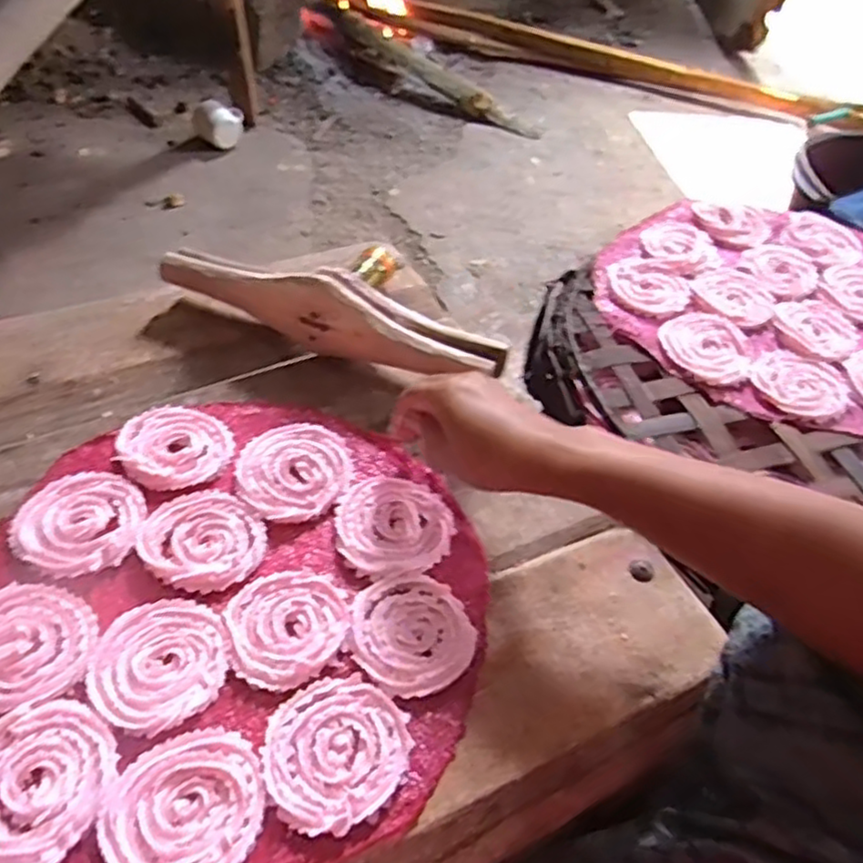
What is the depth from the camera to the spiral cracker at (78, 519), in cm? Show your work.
Edge pixels: (8, 523), (142, 523)
True span across the view ≈ 8.8 cm
Span in pixels = 142 - 8 = 134 px
Focal length ≈ 700 px
Depth = focal length * true span / span in pixels = 700 * 8.8 / 134 = 46.0 cm
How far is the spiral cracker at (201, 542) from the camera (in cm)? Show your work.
Edge pixels: (135, 542), (267, 542)
True span across the view ≈ 8.7 cm
Span in pixels = 267 - 135 = 132 px
Depth = focal length * true span / span in pixels = 700 * 8.7 / 132 = 46.1 cm
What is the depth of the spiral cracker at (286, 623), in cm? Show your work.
Edge pixels: (223, 615), (349, 615)
True span across the view ≈ 7.8 cm
Span in pixels = 349 - 223 = 126 px
Depth = focal length * true span / span in pixels = 700 * 7.8 / 126 = 43.3 cm
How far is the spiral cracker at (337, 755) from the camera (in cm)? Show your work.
Edge pixels: (337, 678), (337, 837)
True span across the view ≈ 8.8 cm
Span in pixels = 837 - 678 = 159 px
Depth = focal length * true span / span in pixels = 700 * 8.8 / 159 = 38.7 cm
